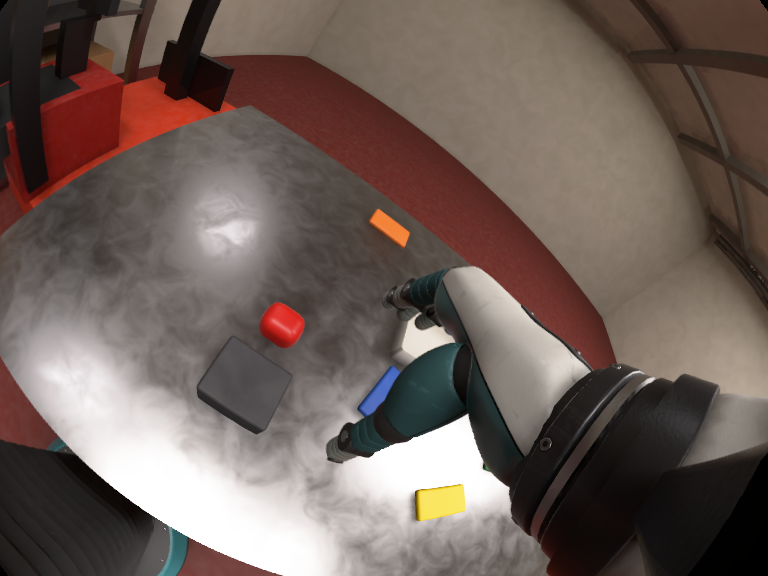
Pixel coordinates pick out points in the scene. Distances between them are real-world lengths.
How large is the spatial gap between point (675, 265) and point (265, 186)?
9.139 meters

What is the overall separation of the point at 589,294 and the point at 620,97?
16.340ft

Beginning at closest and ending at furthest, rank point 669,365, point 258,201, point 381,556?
1. point 381,556
2. point 258,201
3. point 669,365

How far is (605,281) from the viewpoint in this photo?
5.879 metres

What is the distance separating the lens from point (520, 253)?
164.75 inches

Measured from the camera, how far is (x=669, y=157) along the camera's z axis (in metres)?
3.448

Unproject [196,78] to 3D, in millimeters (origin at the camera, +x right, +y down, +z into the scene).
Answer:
(-1085, -1212, 1079)

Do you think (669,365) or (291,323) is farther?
(669,365)

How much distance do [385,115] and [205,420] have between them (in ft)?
16.804

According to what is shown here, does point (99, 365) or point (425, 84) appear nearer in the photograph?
point (99, 365)

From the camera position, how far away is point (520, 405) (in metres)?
0.066

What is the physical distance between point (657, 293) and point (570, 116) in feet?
16.927

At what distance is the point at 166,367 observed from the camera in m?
0.302

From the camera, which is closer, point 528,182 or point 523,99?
point 523,99

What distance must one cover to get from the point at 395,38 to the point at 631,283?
8.047 metres

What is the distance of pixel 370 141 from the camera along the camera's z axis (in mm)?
3203

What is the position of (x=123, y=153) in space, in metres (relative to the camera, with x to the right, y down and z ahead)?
(-0.579, -0.299, 0.394)

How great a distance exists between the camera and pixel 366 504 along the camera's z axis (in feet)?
1.152

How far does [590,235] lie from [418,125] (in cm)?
456.3

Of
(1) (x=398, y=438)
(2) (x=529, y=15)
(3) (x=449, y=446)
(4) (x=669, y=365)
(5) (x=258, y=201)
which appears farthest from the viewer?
(4) (x=669, y=365)

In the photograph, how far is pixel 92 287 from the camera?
270mm

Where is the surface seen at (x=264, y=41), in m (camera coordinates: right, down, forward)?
(-1.889, -3.896, 3.033)

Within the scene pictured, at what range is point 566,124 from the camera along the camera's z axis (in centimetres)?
407.4
